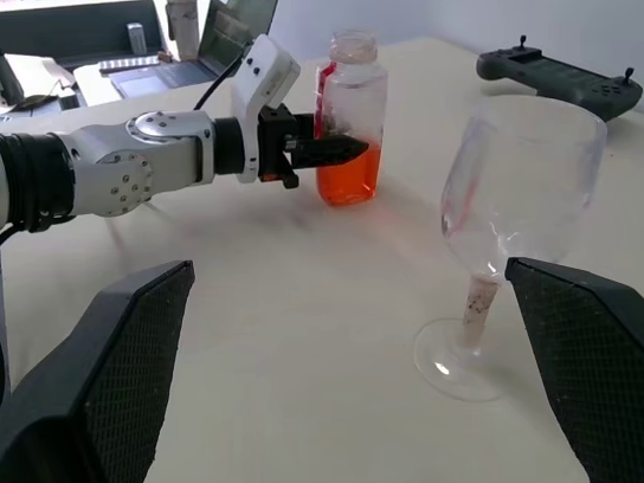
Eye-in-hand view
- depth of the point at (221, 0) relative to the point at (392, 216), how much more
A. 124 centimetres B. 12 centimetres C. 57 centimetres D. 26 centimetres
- C.
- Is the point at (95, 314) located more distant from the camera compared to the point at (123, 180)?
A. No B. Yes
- A.
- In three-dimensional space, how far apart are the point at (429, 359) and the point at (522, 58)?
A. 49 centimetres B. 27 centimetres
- A.
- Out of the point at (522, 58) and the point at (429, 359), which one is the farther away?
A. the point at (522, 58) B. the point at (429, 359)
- A.
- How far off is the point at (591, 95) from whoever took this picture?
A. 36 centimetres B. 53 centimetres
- B.
